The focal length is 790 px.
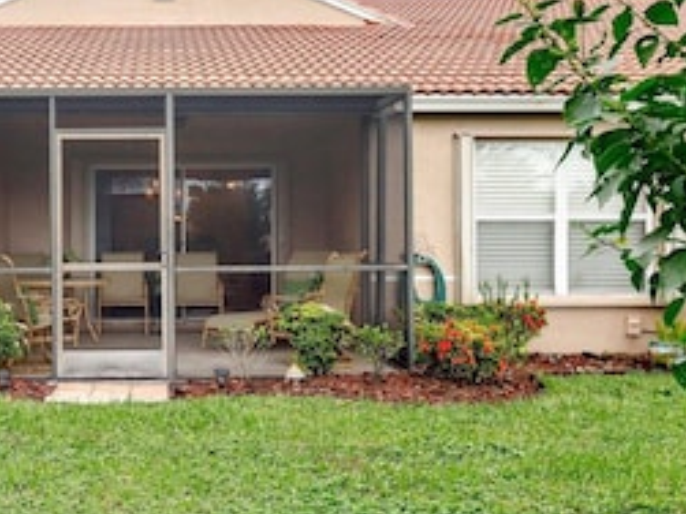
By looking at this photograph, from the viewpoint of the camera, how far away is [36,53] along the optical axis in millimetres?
10995

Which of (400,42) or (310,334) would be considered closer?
(310,334)

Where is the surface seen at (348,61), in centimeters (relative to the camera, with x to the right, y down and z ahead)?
(-2, -271, 1120)

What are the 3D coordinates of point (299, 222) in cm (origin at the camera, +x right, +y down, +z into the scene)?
(-85, -59, 1371)

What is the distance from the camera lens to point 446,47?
12.6 metres

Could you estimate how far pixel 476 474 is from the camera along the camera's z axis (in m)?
5.75

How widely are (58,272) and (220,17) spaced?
281 inches

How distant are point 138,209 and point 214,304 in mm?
2124

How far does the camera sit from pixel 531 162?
10.8 m

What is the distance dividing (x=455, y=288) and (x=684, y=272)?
9237 millimetres

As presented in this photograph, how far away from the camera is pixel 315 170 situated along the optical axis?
44.8 feet

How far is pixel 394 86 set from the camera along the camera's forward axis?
9253 millimetres

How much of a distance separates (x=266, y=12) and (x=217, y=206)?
3.50 meters

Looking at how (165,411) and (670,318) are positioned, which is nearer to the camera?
(670,318)

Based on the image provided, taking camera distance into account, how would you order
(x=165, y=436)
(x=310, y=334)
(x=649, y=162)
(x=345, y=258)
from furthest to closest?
(x=345, y=258)
(x=310, y=334)
(x=165, y=436)
(x=649, y=162)

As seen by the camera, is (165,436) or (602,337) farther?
(602,337)

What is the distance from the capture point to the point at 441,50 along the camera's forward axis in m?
12.3

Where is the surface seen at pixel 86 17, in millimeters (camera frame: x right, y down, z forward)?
(-4495, -4189, 13145)

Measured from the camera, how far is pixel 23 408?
6.82 meters

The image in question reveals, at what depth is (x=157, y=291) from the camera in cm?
1224

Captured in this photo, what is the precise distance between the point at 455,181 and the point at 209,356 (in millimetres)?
3832

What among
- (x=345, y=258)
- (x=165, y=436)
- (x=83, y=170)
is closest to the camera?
(x=165, y=436)

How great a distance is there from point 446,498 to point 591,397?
3.72 metres
